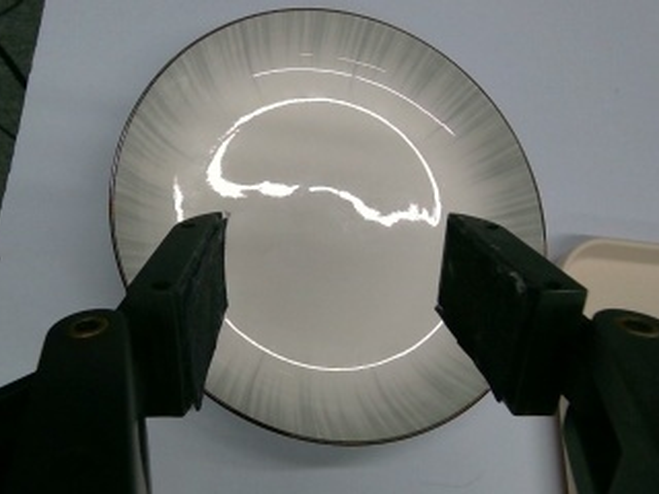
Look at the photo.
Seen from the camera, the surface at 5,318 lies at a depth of 0.158m.
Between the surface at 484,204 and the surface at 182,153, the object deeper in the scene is the surface at 484,204.
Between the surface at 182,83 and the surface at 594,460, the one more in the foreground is the surface at 594,460.
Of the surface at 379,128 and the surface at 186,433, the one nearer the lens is the surface at 186,433.
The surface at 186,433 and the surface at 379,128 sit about 0.159m from each other.
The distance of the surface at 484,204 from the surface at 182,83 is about 0.147m.
